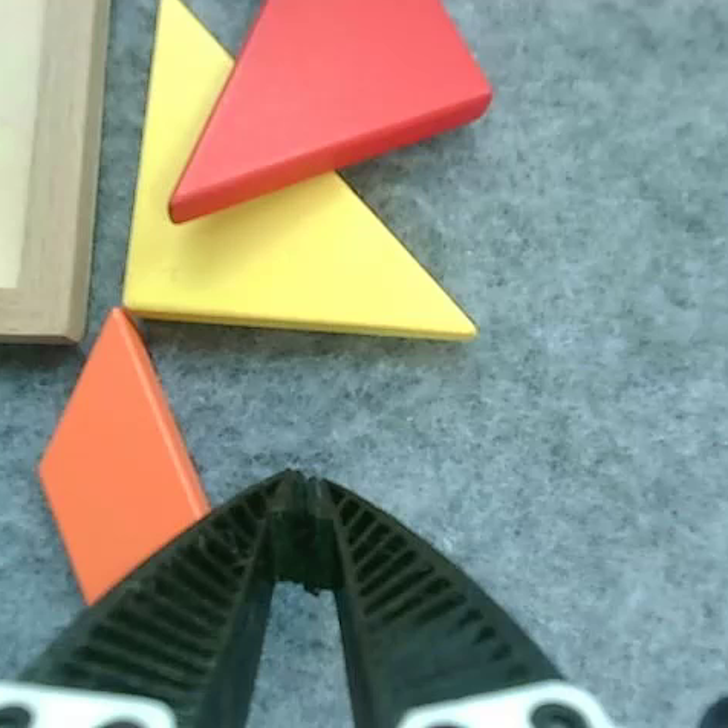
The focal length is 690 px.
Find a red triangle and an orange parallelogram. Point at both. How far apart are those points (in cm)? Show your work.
Red triangle: at (326, 87), depth ≈ 13.2 cm
Orange parallelogram: at (120, 455), depth ≈ 12.8 cm
Gap in the image plane ≈ 7.9 cm
Depth gap = 13.2 - 12.8 = 0.4 cm
Total distance = sqrt(gap in the image plane^2 + depth gap^2) = sqrt(7.9^2 + 0.4^2) = 7.9 cm
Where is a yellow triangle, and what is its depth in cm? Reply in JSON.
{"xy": [288, 260], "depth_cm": 13.5}
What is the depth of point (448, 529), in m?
0.14
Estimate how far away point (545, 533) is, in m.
0.14
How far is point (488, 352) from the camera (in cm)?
14.0
